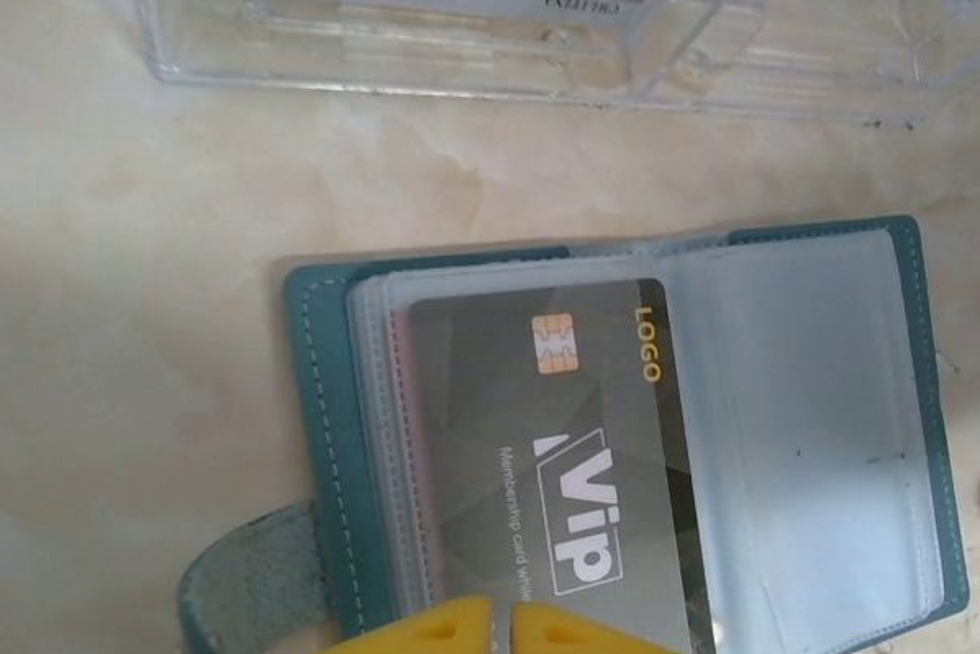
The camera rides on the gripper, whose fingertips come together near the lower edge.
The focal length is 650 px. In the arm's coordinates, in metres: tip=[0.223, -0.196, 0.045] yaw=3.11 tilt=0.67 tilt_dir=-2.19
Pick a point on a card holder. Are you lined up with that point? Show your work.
Card holder: pixel (802, 440)
Going straight down, the gripper lands at: (447, 596)
Gap right in the image ≈ 0.083 m
Gap up in the image ≈ 0.029 m
Image right, in the arm's axes = (cos(yaw), sin(yaw)) = (cos(3.11), sin(3.11)) = (-1.000, 0.032)
Image up, in the arm's axes = (-sin(yaw), cos(yaw)) = (-0.032, -1.000)
Move = gap right · image right + gap up · image up = 0.083 · (-1.000, 0.032) + 0.029 · (-0.032, -1.000) = (-0.084, -0.026) m
Target = tip + move = (0.223, -0.196) + (-0.084, -0.026) = (0.139, -0.222) m
Distance to move = √((-0.084)² + (-0.026)²) = 0.088 m
Lined up (within 0.02 m)? 0.088 ≥ 0.02, so no
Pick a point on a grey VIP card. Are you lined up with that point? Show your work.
Grey VIP card: pixel (558, 472)
Going straight down, the gripper lands at: (447, 596)
Gap right in the image ≈ 0.021 m
Gap up in the image ≈ 0.022 m
Image right, in the arm's axes = (cos(yaw), sin(yaw)) = (cos(3.11), sin(3.11)) = (-1.000, 0.032)
Image up, in the arm's axes = (-sin(yaw), cos(yaw)) = (-0.032, -1.000)
Move = gap right · image right + gap up · image up = 0.021 · (-1.000, 0.032) + 0.022 · (-0.032, -1.000) = (-0.022, -0.021) m
Target = tip + move = (0.223, -0.196) + (-0.022, -0.021) = (0.201, -0.217) m
Distance to move = √((-0.022)² + (-0.021)²) = 0.030 m
Lined up (within 0.02 m)? 0.030 ≥ 0.02, so no
